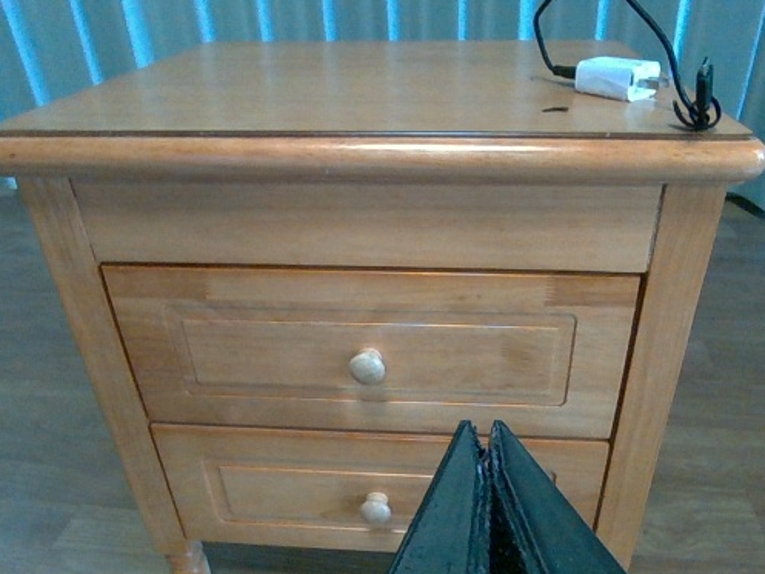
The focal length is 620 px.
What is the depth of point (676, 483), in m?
0.768
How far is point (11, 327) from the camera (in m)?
1.087
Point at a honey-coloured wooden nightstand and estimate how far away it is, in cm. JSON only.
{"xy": [325, 253], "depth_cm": 40.7}
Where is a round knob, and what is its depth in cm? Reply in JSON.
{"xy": [365, 363], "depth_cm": 43.0}
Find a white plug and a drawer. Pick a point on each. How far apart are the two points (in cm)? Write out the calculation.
White plug: at (622, 79), depth ≈ 41.3 cm
Drawer: at (233, 345), depth ≈ 45.4 cm
Difference in the image plane ≈ 33.1 cm
Depth difference = 45.4 − 41.3 = 4.1 cm
Straight-line distance = √(difference in the image plane² + depth difference²) = √(33.1² + 4.1²) = 33.4 cm
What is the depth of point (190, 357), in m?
0.463
